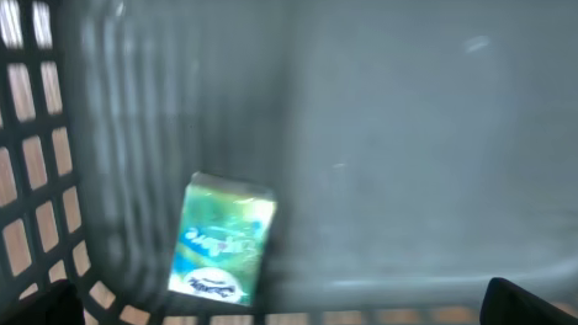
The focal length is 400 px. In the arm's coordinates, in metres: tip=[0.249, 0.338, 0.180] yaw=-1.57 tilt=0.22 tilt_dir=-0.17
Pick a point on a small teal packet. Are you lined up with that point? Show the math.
Small teal packet: at (228, 209)
Going straight down, the gripper lands at: (272, 151)
Error right in the image ≈ -0.026 m
Error up in the image ≈ -0.029 m
Image right, in the arm's axes = (cos(yaw), sin(yaw)) = (cos(-1.57), sin(-1.57)) = (0.001, -1.000)
Image up, in the arm's axes = (-sin(yaw), cos(yaw)) = (1.000, 0.001)
Move = error right × image right + error up × image up = -0.026 × (0.001, -1.000) + (-0.029) × (1.000, 0.001) = (-0.029, 0.026) m
Goal = tip + move = (0.249, 0.338) + (-0.029, 0.026) = (0.220, 0.364) m
Distance to move = √((-0.029)² + 0.026²) = 0.039 m
Lined up (within 0.02 m)? 0.039 ≥ 0.02, so no
